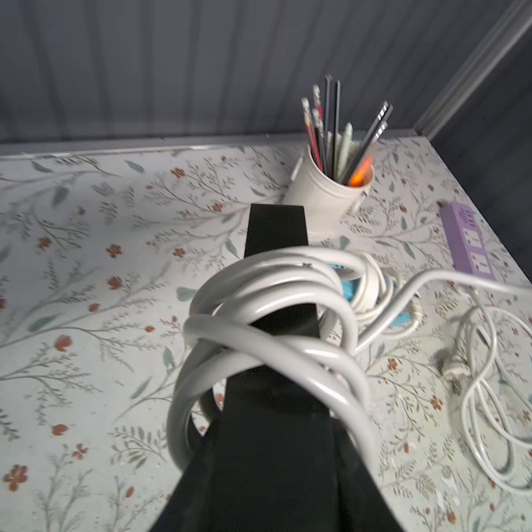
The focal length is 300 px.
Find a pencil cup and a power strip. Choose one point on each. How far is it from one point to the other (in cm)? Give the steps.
Pencil cup: pixel (328, 200), depth ≈ 38.7 cm
Power strip: pixel (464, 235), depth ≈ 54.0 cm
Difference across the image ≈ 27.6 cm
Depth difference = 54.0 − 38.7 = 15.3 cm
Straight-line distance = √(difference across the image² + depth difference²) = √(27.6² + 15.3²) = 31.6 cm
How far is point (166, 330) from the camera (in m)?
0.34
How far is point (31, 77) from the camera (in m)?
0.35
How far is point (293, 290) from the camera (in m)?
0.09
